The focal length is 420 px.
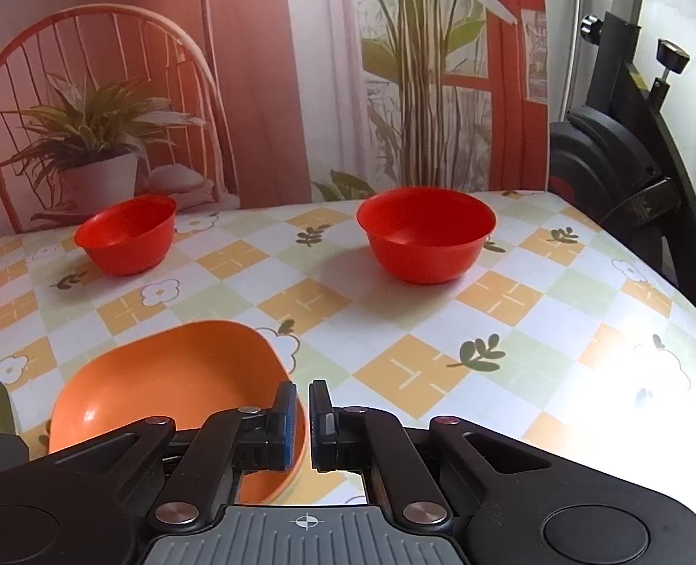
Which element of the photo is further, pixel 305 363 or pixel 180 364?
pixel 305 363

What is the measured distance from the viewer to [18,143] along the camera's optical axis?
500 mm

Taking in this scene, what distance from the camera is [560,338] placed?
292 millimetres

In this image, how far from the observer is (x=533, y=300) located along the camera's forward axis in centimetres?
33.0

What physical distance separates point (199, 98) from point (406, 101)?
0.986ft

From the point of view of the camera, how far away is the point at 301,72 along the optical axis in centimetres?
54.4

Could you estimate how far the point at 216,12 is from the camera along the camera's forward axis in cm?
46.5

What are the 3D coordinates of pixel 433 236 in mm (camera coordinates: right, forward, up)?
(82, 400, 44)

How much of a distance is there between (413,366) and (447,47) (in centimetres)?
48.4

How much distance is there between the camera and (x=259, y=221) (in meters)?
0.482

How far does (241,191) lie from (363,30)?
1.021 ft

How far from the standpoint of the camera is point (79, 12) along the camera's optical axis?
0.407 metres

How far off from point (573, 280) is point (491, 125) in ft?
1.143

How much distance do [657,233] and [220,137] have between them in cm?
69.6

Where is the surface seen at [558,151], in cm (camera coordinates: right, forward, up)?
(41.1, 71.6, 25.1)

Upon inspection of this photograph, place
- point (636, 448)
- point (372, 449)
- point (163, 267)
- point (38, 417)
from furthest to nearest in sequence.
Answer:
point (163, 267) → point (38, 417) → point (636, 448) → point (372, 449)

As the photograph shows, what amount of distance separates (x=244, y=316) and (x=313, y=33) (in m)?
0.413

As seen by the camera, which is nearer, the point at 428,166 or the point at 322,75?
the point at 322,75

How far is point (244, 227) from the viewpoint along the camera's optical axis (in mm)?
473

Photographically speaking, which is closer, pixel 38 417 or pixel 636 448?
pixel 636 448

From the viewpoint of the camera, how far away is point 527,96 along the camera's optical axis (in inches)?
22.80

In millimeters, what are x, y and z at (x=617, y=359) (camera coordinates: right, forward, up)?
(205, 267, -56)

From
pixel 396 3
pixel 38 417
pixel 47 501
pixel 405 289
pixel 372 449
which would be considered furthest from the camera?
pixel 396 3
